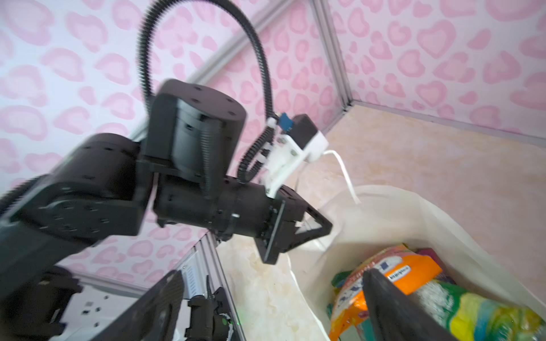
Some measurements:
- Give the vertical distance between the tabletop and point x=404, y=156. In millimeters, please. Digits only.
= 0
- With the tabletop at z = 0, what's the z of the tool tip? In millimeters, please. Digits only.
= 382
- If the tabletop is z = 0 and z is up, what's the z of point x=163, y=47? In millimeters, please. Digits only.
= 474
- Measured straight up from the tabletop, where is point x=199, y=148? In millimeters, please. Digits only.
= 417
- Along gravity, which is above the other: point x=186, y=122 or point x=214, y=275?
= point x=186, y=122
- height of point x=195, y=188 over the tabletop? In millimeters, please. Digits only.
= 388
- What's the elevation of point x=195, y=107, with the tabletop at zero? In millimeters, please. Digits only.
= 438
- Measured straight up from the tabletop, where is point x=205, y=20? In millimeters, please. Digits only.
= 460
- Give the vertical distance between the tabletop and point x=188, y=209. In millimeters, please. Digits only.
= 380
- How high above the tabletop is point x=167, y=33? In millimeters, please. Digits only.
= 489
